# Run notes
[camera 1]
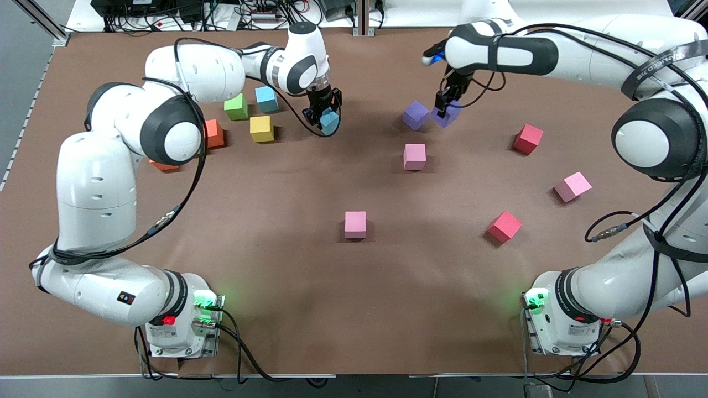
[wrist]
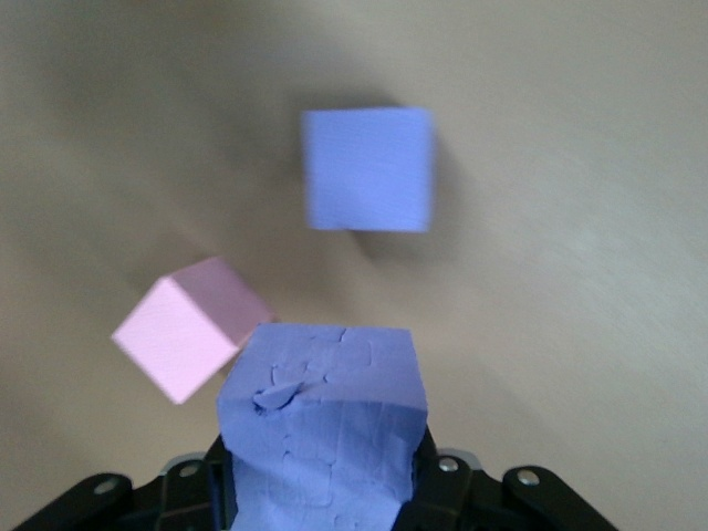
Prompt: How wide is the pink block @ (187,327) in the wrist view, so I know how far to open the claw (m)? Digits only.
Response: 0.085

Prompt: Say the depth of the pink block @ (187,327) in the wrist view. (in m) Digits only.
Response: 0.252

